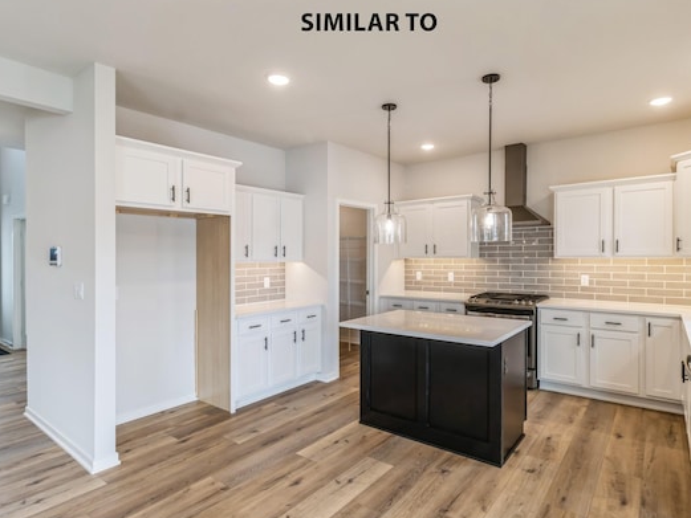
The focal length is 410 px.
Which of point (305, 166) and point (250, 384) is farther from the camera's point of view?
point (305, 166)

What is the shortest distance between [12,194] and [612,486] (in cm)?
816

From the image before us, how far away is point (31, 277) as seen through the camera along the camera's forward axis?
3.65 m

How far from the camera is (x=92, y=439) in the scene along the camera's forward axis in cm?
287

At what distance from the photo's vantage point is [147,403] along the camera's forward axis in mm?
3815

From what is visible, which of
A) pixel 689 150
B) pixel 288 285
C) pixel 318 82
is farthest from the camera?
pixel 288 285

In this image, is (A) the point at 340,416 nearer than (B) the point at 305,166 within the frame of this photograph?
Yes

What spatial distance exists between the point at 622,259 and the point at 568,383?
56.1 inches

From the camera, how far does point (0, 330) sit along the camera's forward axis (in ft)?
22.6

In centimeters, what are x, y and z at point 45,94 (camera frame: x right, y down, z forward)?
(-205, -113, 296)

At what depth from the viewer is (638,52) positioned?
2.49 meters

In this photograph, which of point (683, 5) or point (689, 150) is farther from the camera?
point (689, 150)

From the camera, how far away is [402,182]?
591 cm

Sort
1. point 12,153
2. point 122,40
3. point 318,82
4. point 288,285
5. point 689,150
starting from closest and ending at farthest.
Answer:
point 122,40, point 318,82, point 689,150, point 288,285, point 12,153

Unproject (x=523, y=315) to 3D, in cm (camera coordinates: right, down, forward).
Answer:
(183, 59, 411)

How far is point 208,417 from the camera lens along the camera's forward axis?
12.1 feet

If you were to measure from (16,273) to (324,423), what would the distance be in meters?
5.60

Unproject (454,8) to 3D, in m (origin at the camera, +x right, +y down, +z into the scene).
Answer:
(0.57, -1.30, 2.11)

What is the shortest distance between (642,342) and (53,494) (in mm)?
4599

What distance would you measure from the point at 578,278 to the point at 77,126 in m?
4.84

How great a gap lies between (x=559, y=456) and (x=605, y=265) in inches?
92.8

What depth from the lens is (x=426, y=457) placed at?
2860 mm

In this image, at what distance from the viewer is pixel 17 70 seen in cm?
285
